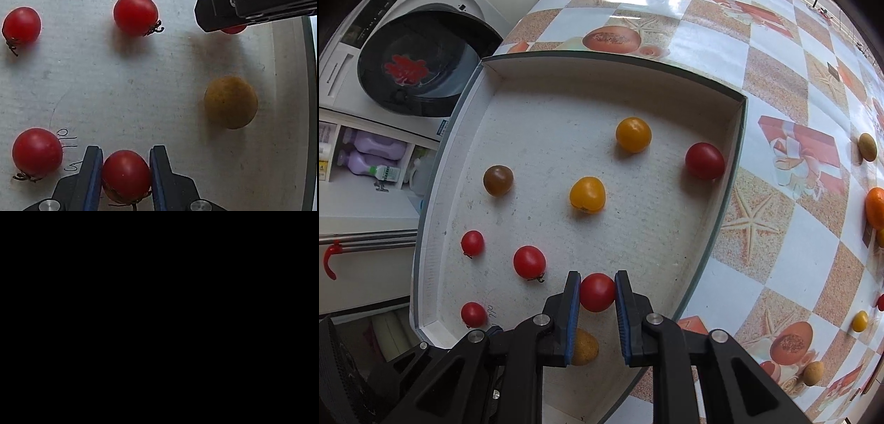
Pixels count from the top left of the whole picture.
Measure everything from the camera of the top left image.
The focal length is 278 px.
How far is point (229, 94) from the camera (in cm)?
12.2
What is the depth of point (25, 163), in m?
0.109
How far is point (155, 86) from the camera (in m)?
0.142
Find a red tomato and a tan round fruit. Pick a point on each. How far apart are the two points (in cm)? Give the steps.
Red tomato: at (126, 176), depth ≈ 10.8 cm
Tan round fruit: at (230, 102), depth ≈ 12.1 cm
Gap in the image plane ≈ 5.6 cm
Depth gap = 12.1 − 10.8 = 1.3 cm
Straight-line distance = √(gap in the image plane² + depth gap²) = √(5.6² + 1.3²) = 5.7 cm
